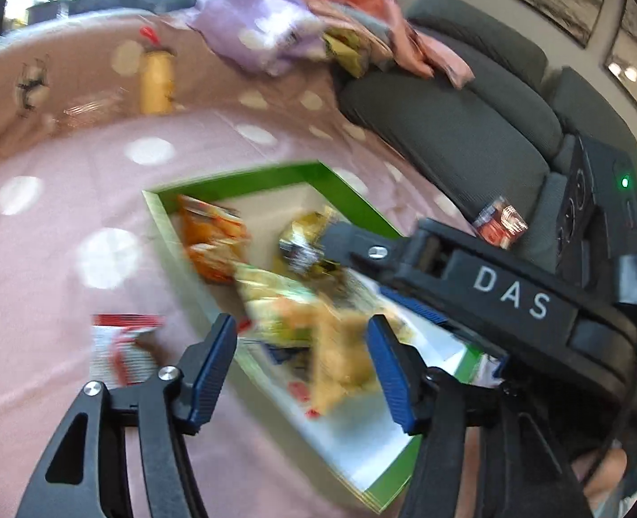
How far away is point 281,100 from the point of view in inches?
23.74

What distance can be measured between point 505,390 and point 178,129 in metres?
0.478

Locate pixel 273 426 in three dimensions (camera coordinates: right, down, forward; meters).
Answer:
(-0.031, 0.121, 0.170)

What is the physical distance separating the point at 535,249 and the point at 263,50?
2.712 feet

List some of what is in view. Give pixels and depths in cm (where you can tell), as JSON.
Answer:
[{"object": "green box", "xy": [232, 184], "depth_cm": 24.0}, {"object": "sofa", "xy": [461, 131], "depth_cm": 61.6}, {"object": "spotted cloth", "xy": [58, 172]}]

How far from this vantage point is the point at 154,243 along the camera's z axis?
0.224 m

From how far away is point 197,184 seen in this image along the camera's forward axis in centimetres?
21.0

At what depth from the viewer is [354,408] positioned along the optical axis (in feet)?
0.658

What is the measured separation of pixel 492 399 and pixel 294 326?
13.6cm

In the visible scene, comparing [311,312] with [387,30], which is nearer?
[311,312]

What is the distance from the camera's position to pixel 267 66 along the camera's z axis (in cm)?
45.9

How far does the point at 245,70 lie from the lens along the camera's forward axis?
1.562 feet

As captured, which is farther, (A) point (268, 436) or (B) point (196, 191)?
(B) point (196, 191)

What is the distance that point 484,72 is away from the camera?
60.6cm

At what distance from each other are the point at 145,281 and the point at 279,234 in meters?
0.150

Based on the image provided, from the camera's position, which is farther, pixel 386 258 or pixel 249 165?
pixel 249 165

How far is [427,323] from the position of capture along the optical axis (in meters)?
0.278

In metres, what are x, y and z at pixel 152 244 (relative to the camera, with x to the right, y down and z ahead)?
(-0.157, -0.013, 0.227)
